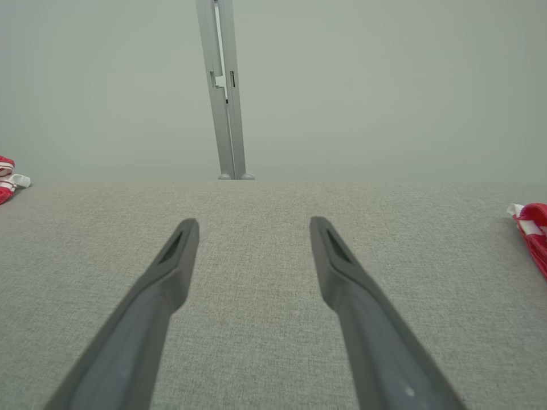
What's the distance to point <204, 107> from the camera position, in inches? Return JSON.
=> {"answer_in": 27.2}
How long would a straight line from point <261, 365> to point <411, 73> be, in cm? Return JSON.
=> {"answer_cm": 64.9}
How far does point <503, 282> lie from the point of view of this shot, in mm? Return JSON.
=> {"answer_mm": 253}
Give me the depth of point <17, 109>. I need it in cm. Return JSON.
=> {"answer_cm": 73.9}
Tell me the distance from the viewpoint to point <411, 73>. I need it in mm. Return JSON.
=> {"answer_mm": 618}
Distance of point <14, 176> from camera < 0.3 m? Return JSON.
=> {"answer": false}
